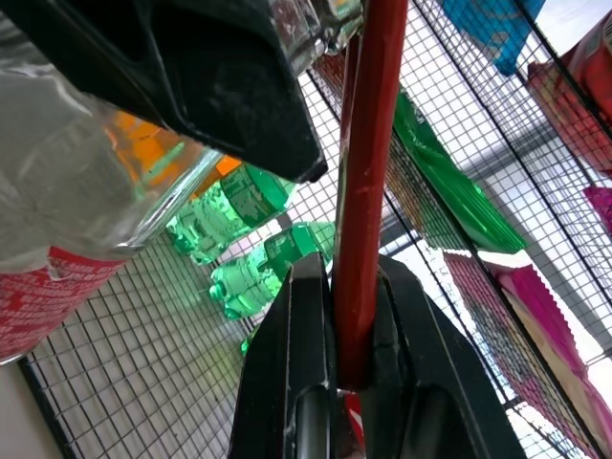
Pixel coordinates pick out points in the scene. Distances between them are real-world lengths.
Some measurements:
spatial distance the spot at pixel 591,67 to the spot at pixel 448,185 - 0.140 meters
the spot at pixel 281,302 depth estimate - 0.073 meters
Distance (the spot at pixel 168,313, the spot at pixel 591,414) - 0.256 meters
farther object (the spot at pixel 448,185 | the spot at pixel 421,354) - the spot at pixel 448,185
